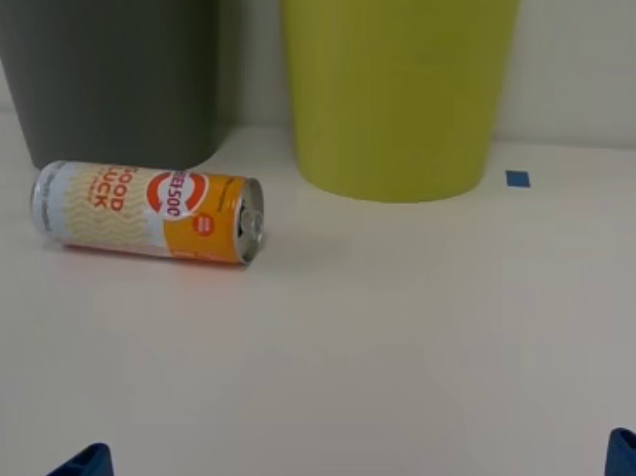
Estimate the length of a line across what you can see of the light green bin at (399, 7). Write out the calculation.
True size: about 16.6 cm
Edges: (283, 21), (511, 33)
Apparent size = sqrt((511 - 283)^2 + (33 - 21)^2) = 228 px
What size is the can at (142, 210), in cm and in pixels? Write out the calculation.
True size: about 14.0 cm
Edges: (31, 199), (262, 222)
Apparent size = sqrt((262 - 31)^2 + (222 - 199)^2) = 232 px
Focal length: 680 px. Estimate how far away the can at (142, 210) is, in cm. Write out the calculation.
Distance = focal length * true size / apparent size = 680 * 14.0 / 232 = 41.0 cm
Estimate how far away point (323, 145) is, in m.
0.517
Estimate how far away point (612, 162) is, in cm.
61.5
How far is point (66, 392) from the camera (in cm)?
30.5
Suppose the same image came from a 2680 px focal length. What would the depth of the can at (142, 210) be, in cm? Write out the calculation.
Distance = focal length * true size / apparent size = 2680 * 14.0 / 232 = 161.7 cm
